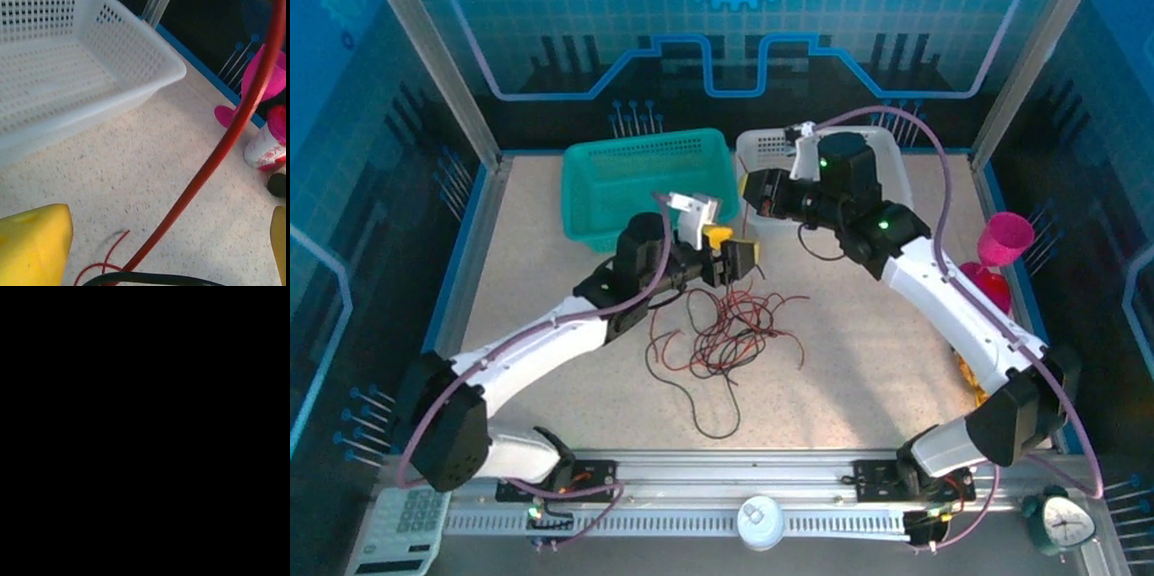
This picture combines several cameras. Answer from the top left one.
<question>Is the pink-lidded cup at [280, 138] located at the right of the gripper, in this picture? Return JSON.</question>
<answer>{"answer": true}</answer>
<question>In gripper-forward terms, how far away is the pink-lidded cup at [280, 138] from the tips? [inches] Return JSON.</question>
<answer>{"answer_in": 13.6}</answer>
